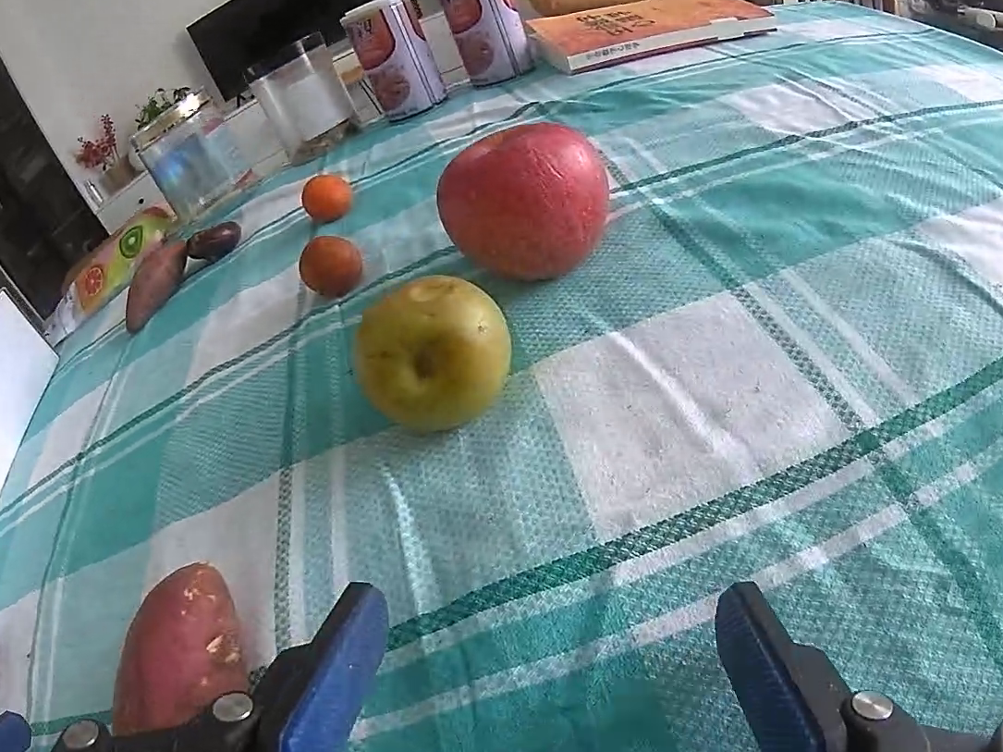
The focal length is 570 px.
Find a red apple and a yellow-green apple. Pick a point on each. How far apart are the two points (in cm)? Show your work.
Red apple: pixel (524, 201), depth ≈ 18.8 cm
Yellow-green apple: pixel (434, 353), depth ≈ 15.9 cm
Gap in the image plane ≈ 6.4 cm
Depth gap = 18.8 − 15.9 = 2.9 cm
Distance = √(gap in the image plane² + depth gap²) = √(6.4² + 2.9²) = 7.0 cm
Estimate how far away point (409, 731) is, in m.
0.124
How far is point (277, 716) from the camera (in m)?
0.071
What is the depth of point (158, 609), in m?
0.124
